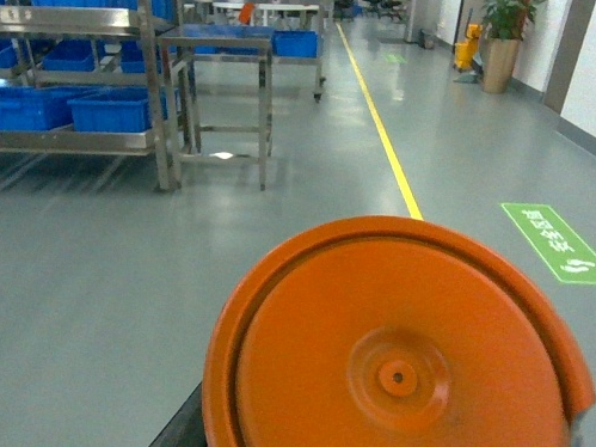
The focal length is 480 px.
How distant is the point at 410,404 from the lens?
0.07 metres

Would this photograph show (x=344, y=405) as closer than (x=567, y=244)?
Yes

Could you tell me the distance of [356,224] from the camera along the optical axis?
0.07 meters

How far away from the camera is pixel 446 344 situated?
6.6cm

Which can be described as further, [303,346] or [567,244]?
[567,244]

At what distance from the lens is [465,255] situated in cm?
6.8

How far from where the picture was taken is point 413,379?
0.215 feet

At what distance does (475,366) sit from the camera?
0.07 m

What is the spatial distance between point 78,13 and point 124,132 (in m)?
0.53

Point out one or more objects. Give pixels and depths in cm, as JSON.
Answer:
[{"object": "orange cap", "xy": [395, 379], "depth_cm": 6.6}]

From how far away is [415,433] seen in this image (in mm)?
65

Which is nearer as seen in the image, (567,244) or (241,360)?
(241,360)

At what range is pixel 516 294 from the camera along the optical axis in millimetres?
67

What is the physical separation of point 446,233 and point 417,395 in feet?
0.08

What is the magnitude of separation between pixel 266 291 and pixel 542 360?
0.129ft

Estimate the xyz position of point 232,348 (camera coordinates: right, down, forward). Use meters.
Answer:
(-0.009, 0.018, 0.067)

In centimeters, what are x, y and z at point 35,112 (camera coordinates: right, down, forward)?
(-127.1, -53.4, 233.2)

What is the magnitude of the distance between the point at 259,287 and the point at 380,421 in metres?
0.03
